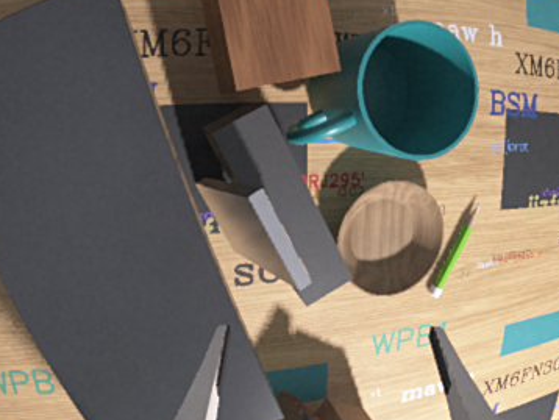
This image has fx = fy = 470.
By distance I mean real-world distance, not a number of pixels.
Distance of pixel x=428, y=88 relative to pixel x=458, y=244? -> Approx. 0.152 meters.
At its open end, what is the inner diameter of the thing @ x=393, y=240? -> Approx. 0.096 meters.
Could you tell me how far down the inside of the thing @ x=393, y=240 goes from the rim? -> Approx. 0.022 meters.
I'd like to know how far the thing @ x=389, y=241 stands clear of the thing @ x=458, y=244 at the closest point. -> Approx. 0.029 meters.
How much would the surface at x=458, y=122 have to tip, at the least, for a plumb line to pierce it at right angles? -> Approx. 89 degrees.
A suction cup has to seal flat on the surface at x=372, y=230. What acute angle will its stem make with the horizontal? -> Approx. 90 degrees.
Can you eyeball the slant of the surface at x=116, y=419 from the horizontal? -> Approx. 0 degrees.
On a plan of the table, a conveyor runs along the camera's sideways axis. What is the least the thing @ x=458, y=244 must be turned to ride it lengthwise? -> Approx. 63 degrees.
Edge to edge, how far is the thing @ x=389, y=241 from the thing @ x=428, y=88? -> Approx. 0.027 meters.
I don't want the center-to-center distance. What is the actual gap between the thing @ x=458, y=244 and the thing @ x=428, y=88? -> Approx. 0.111 meters.
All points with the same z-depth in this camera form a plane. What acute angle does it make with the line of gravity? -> Approx. 71 degrees.
